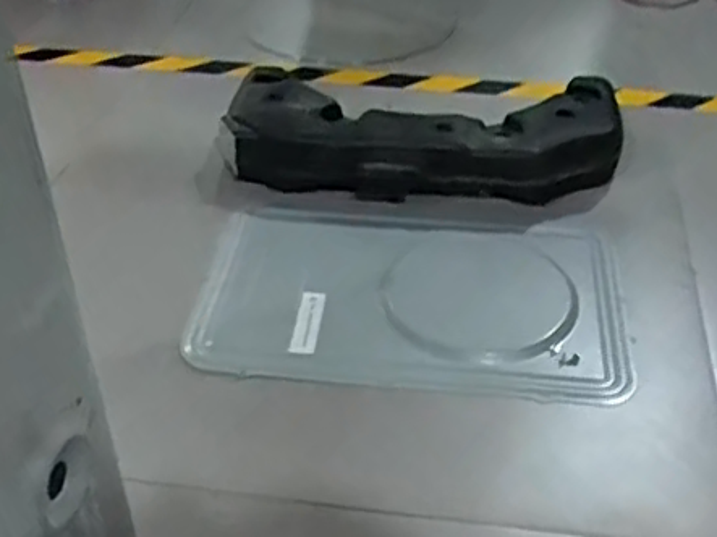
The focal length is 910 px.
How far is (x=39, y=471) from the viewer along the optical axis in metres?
0.434

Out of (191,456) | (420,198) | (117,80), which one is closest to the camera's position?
(191,456)

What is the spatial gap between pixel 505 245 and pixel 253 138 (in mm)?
333

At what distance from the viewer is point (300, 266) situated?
99.4 cm

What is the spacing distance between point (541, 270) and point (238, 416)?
386 mm

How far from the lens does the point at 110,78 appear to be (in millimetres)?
1444

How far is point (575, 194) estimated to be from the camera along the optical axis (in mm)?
1166

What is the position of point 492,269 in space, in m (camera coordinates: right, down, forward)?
(0.154, 0.001, 1.035)

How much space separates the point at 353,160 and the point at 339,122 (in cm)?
7.2

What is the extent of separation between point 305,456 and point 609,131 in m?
0.563

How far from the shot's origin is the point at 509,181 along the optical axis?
3.705ft

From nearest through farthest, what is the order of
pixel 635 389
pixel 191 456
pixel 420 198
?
pixel 191 456 < pixel 635 389 < pixel 420 198

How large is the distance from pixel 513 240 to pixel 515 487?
1.058 ft

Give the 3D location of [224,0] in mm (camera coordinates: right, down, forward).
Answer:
(-224, -448, 1517)

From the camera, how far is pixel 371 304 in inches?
37.52

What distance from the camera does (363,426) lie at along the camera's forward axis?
82.0 centimetres

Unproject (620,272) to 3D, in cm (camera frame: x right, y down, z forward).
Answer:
(28.3, 0.4, 97.1)

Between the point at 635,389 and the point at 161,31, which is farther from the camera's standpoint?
the point at 161,31

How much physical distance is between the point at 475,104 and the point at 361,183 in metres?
0.342

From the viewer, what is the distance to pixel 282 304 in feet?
3.177

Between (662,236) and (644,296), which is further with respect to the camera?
(662,236)

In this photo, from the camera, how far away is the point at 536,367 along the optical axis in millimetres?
904

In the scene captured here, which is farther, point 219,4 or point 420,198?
point 219,4
